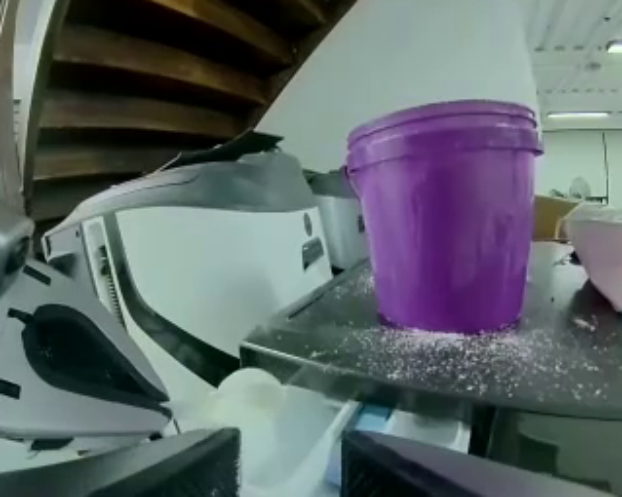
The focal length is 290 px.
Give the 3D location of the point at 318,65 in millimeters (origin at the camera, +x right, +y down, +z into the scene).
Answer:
(55, -1041, 1567)

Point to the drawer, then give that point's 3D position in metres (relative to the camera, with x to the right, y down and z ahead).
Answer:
[297, 435], at (-0.009, 0.150, 0.207)

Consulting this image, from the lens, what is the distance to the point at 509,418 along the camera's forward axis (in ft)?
0.42

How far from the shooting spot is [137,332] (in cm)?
49.9

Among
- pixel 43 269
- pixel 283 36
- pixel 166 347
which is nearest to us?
pixel 43 269

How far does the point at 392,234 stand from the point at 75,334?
0.23m

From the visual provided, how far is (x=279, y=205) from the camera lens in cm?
56.5

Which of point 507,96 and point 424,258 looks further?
point 507,96

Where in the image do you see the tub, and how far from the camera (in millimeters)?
(447,211), 200 millimeters

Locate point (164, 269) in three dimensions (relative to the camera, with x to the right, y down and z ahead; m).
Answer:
(-0.253, 0.033, 0.474)

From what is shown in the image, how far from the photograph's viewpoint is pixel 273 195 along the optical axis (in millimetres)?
562

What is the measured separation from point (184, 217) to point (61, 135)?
43.48 inches

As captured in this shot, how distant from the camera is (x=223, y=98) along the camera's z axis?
1532 mm

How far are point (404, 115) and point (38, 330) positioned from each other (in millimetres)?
248

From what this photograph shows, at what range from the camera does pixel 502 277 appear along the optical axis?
0.20 meters

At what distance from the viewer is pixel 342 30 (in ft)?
4.78

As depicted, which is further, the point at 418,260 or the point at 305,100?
the point at 305,100

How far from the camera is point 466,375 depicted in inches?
6.25

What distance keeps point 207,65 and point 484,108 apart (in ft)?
5.05
